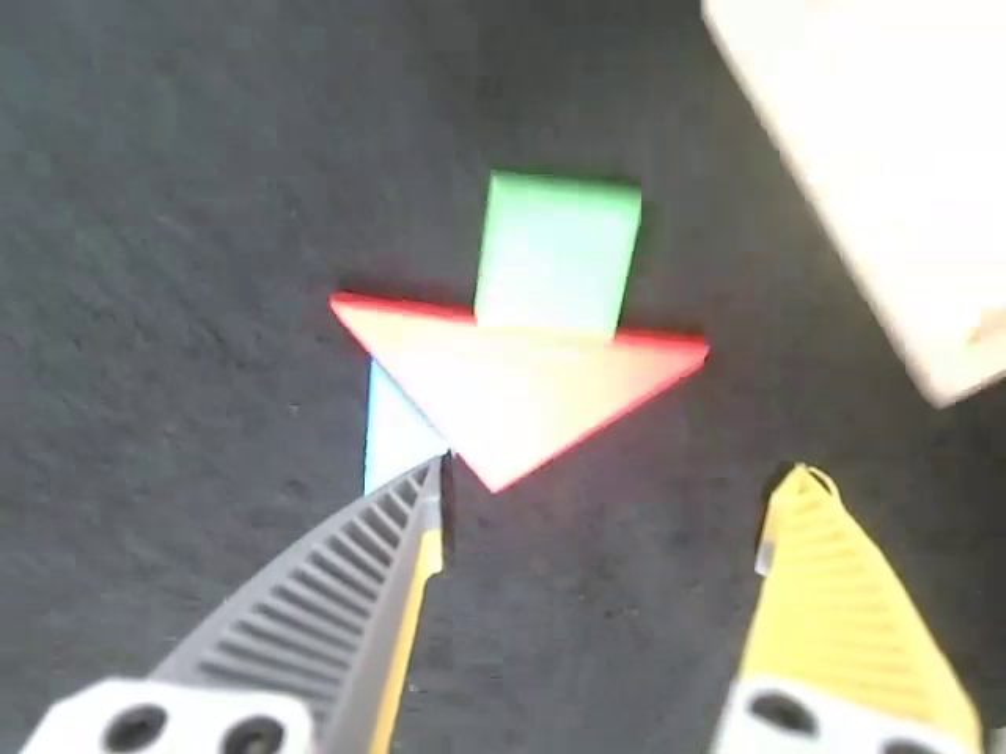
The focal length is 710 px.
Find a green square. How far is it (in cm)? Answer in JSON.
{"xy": [558, 250], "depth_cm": 16.3}
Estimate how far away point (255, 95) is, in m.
0.165
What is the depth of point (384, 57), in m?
0.161
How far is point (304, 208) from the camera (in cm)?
17.4
